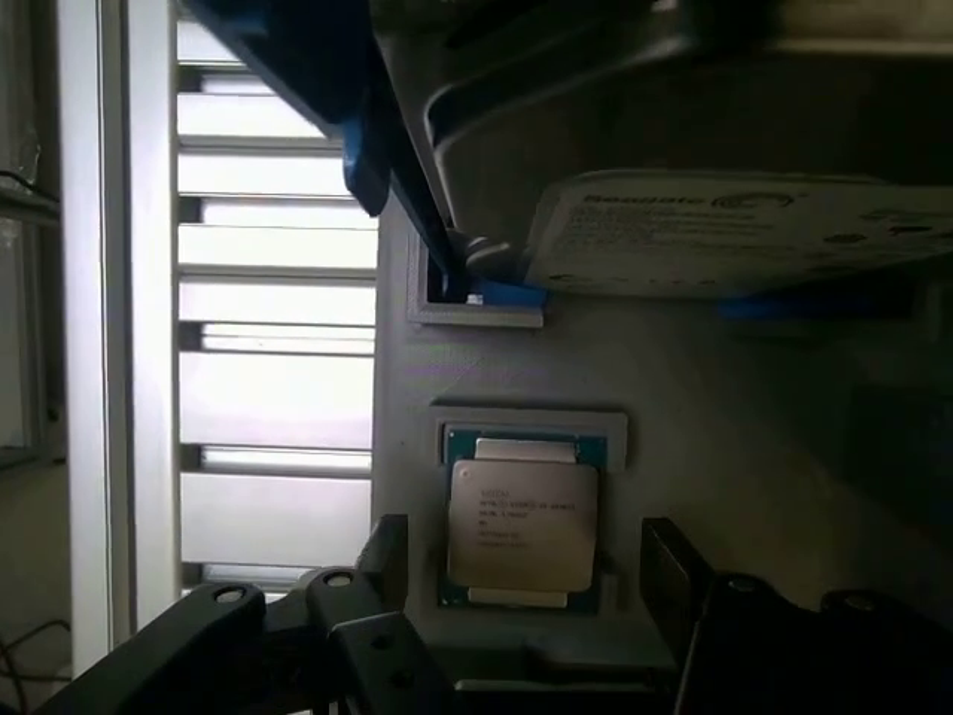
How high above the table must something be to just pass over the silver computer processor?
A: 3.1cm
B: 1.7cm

B

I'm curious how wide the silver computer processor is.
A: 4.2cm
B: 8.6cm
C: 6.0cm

A

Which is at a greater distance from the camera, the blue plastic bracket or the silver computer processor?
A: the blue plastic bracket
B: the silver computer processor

B

